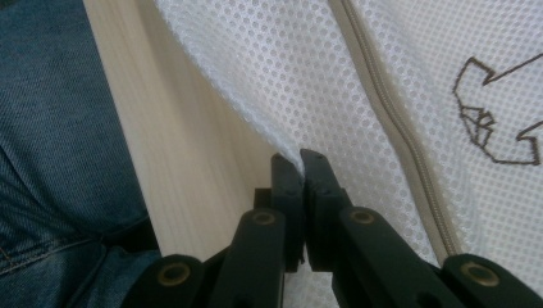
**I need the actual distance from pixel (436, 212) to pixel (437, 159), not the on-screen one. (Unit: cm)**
~2.0 centimeters

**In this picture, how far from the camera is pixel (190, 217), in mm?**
~134 millimeters

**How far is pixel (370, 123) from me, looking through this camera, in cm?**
~10.4 centimeters

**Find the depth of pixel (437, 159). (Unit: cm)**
~10.1 centimeters

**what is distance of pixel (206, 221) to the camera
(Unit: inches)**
~4.9 inches

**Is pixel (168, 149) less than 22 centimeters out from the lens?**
yes

